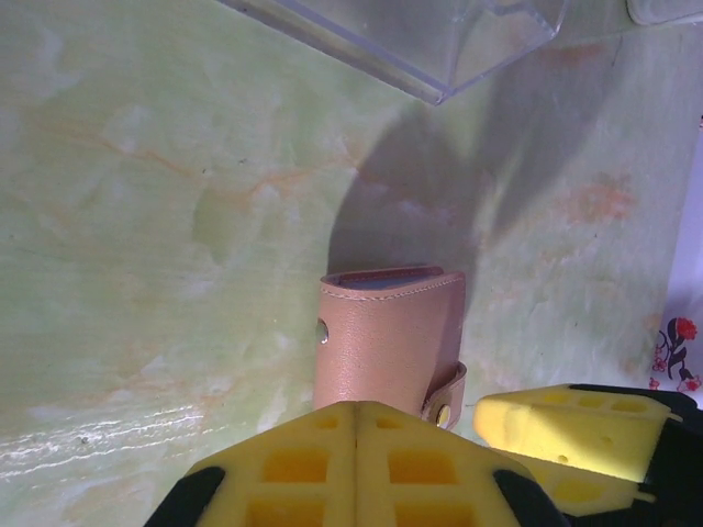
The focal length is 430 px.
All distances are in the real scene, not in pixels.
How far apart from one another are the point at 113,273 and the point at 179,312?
2.0cm

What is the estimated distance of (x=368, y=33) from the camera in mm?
143

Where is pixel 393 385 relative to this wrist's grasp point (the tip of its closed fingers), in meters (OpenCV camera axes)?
(0.013, 0.011, 0.048)

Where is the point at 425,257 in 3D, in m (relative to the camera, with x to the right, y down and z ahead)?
(0.032, -0.002, 0.187)

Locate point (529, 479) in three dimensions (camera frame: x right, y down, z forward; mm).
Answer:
(26, 31, 62)

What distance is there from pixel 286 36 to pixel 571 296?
11.15 inches

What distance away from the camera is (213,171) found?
0.378 feet

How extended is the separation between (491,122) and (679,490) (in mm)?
160

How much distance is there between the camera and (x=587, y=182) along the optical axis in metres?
0.31

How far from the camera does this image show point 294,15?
0.12 meters

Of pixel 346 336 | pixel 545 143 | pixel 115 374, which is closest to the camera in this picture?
pixel 115 374

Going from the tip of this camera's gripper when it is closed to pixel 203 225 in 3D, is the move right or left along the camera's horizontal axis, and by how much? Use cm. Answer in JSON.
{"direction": "left", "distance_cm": 4.1}

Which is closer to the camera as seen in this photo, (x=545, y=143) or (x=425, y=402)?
(x=425, y=402)

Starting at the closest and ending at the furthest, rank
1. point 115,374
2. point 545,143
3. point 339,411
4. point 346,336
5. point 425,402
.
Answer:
point 339,411, point 115,374, point 346,336, point 425,402, point 545,143

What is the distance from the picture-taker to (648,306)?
50.9 centimetres

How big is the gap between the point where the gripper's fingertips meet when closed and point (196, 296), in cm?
5.3

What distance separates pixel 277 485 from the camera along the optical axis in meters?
0.06

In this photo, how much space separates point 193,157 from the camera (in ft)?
0.36

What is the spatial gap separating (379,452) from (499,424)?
0.12 meters

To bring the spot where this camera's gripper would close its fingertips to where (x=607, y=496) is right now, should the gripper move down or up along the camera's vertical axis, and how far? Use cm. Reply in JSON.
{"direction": "down", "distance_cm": 2.6}

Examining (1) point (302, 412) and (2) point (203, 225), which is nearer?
(2) point (203, 225)

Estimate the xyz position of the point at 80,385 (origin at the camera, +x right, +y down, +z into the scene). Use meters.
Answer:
(-0.064, 0.029, 0.100)

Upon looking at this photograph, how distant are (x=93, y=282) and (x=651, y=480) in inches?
6.66

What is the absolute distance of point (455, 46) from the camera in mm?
177

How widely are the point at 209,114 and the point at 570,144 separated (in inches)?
9.72

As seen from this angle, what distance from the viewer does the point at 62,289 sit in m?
0.10

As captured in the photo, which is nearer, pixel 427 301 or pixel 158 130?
pixel 158 130
